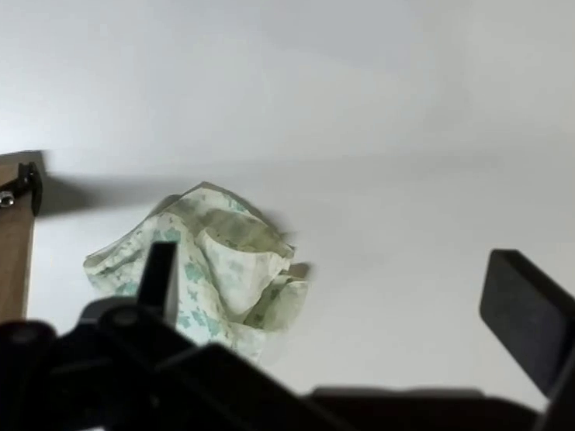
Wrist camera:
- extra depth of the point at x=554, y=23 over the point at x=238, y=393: 0.42 m
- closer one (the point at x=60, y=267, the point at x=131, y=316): the point at x=131, y=316
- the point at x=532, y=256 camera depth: 0.59 m
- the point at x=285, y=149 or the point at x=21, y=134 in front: the point at x=21, y=134
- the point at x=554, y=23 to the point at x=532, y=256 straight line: 0.22 m
